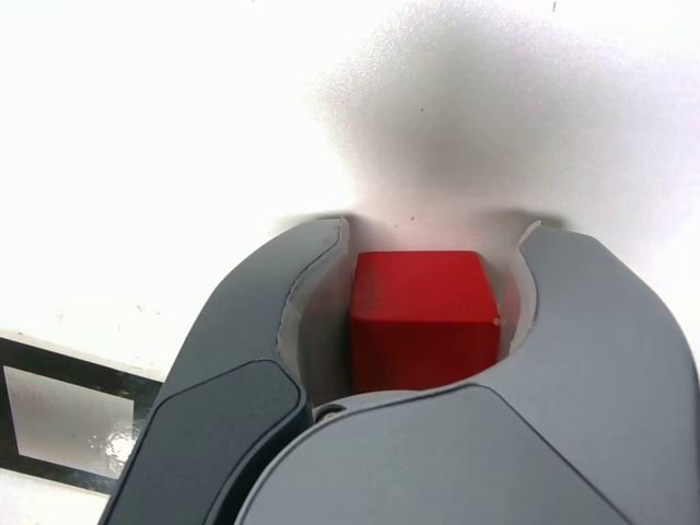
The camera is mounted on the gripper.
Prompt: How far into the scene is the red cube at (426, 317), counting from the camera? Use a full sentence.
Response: From the viewpoint of this photo, the red cube at (426, 317) is 4.4 inches away.

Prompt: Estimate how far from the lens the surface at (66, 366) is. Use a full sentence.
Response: The surface at (66, 366) sits 7.6 inches from the camera.

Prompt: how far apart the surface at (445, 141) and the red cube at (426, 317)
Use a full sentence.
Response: The distance from the surface at (445, 141) to the red cube at (426, 317) is 2.1 inches.

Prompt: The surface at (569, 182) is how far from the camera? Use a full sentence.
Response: Looking through the camera, the surface at (569, 182) is about 5.2 inches away.

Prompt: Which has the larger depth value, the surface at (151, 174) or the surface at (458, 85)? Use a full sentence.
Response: Depth comparison of the surface at (151, 174) and the surface at (458, 85): the farther is the surface at (151, 174).

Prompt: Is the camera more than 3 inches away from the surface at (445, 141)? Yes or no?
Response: Yes

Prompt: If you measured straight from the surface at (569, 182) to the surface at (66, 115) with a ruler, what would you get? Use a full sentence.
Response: The straight-line distance between the surface at (569, 182) and the surface at (66, 115) is 6.3 inches.

